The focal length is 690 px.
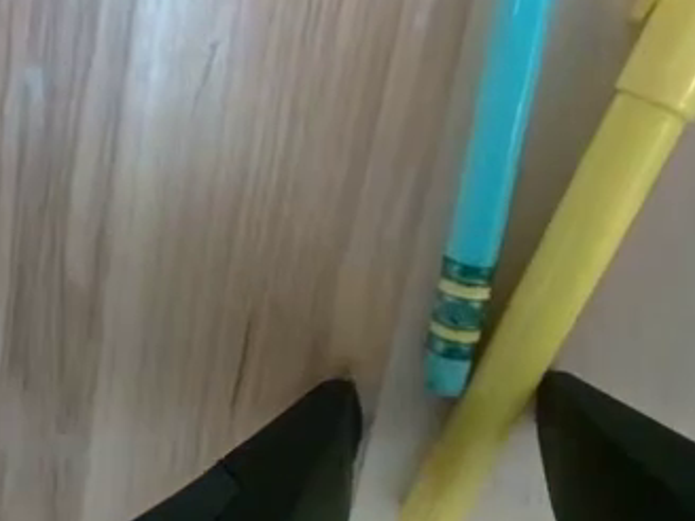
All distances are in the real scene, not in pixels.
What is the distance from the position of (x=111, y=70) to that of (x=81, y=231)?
0.92 inches

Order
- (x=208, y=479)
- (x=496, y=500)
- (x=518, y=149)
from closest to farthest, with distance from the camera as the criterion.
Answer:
(x=208, y=479), (x=518, y=149), (x=496, y=500)

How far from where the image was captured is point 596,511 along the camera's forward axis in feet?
0.27

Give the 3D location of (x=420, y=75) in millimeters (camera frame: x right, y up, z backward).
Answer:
(11, 26, -99)

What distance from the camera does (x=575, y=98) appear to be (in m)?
0.10

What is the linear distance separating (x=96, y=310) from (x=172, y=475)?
0.03 metres

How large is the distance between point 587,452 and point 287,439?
3.7 centimetres

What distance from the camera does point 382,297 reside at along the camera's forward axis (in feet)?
0.35

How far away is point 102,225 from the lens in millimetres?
102

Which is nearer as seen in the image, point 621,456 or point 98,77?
point 621,456

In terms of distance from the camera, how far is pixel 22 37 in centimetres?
9.6

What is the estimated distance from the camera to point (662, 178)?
10.0cm

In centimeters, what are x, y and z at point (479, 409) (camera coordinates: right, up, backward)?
(2.0, -2.2, -10.0)

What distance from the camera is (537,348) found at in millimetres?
97

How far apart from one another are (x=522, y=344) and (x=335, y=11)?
0.176 ft

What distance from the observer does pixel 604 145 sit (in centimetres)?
9.1

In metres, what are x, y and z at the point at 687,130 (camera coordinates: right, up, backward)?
(0.050, 0.019, -0.099)

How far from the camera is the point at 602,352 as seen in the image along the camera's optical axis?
106 mm

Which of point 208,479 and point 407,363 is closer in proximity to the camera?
point 208,479

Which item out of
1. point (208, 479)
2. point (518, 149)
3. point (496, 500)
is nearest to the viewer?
point (208, 479)
